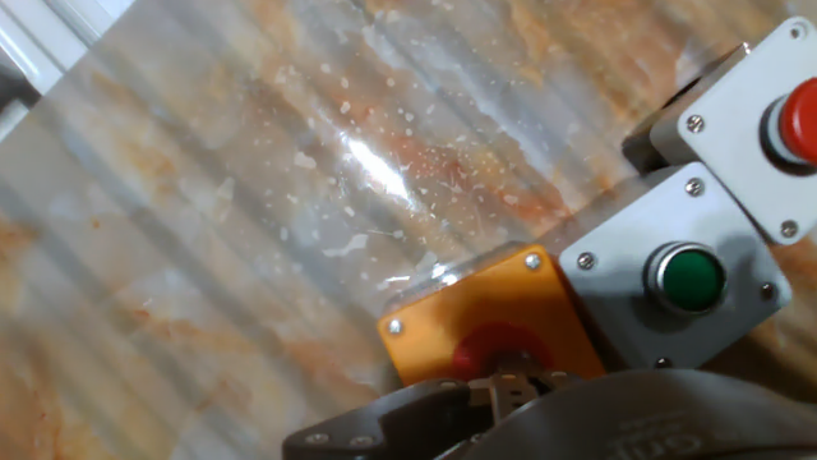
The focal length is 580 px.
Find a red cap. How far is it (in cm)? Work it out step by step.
Position in the image: (798, 115)
Edges: (798, 86), (798, 155)
Span in pixels = 155 - 86 = 69 px
Actual span ≈ 2.6 cm
Distance from the camera = focal length · actual span / span in pixels = 580 · 2.6 / 69 = 21.9 cm
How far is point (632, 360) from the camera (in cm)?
23.4
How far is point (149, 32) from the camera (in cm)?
30.5
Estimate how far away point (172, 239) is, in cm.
30.5
